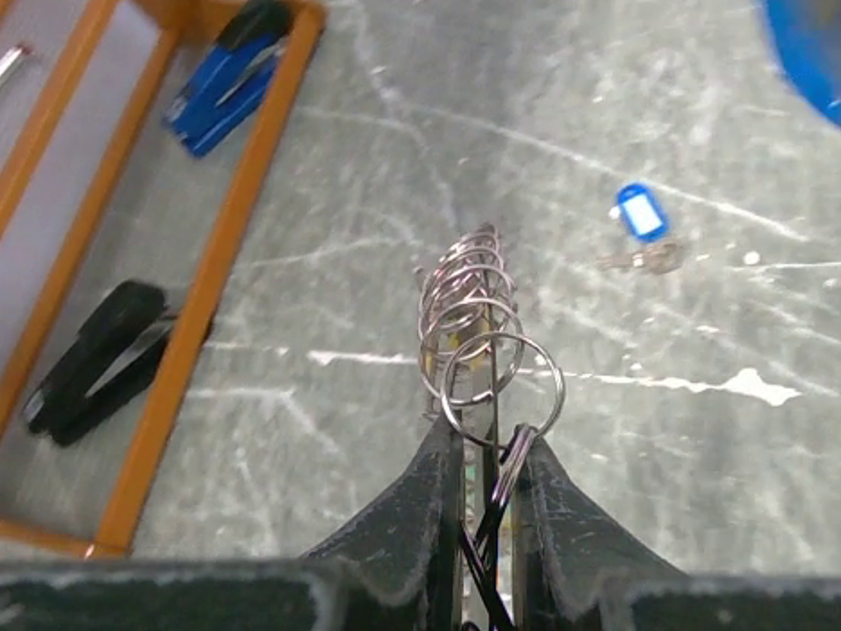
Q: Please tell me how long the blue stapler at (225, 90) is.
A) 7.2 cm
B) 15.1 cm
A: B
Q: Which object lies further away from the lens, the silver key or the blue stapler at (225, 90)?
A) the silver key
B) the blue stapler
A: B
Q: Estimate, in the real 3D scene, the distance from the silver key at (660, 257) to the blue stapler at (225, 90).
A) 19.4 cm
B) 41.3 cm
A: B
